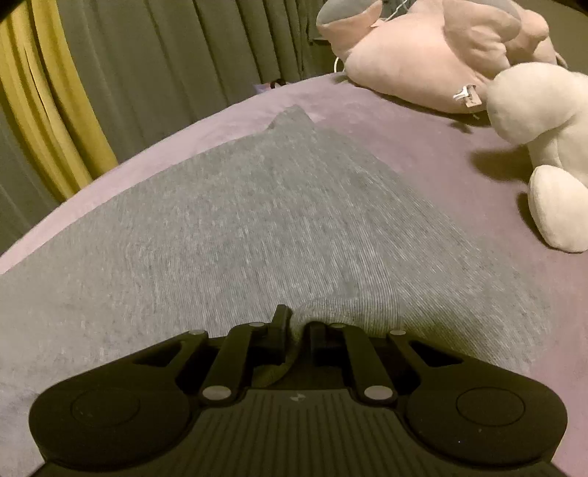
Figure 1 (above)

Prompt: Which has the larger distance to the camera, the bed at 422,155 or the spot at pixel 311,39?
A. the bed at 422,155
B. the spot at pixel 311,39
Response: B

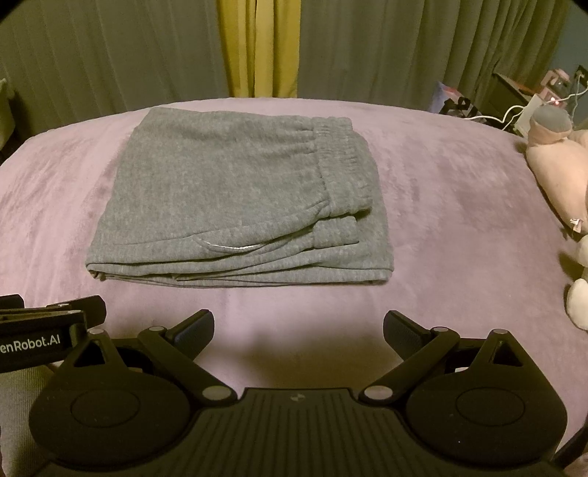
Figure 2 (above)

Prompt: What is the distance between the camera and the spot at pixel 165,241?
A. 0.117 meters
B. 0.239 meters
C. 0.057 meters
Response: B

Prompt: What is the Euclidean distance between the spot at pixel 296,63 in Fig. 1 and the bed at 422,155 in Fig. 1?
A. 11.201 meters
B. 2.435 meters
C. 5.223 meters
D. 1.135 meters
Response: D

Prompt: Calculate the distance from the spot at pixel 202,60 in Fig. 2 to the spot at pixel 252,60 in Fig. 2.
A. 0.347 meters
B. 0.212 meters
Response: B

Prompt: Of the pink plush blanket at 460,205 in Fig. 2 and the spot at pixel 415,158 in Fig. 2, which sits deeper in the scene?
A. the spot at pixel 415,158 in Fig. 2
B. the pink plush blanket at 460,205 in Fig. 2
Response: A

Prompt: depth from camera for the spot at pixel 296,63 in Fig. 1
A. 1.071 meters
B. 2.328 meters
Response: A

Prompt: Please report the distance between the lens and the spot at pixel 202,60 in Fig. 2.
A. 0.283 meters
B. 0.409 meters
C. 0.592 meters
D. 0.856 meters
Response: D

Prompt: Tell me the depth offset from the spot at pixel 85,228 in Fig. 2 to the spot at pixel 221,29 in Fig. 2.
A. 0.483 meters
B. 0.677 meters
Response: A

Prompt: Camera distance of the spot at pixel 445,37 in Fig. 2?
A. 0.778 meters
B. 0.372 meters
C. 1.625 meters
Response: A

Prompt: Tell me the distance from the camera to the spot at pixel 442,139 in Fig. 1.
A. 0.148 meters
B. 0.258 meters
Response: B

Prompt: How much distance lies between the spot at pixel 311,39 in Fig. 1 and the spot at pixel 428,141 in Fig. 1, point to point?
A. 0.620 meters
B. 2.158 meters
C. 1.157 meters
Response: C

